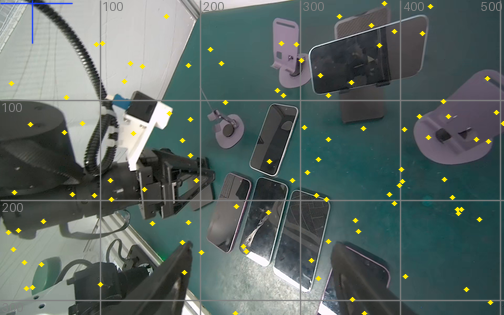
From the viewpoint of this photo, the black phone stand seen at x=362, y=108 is 32 cm away.
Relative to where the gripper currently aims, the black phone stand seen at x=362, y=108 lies 19 cm to the right and 1 cm up.
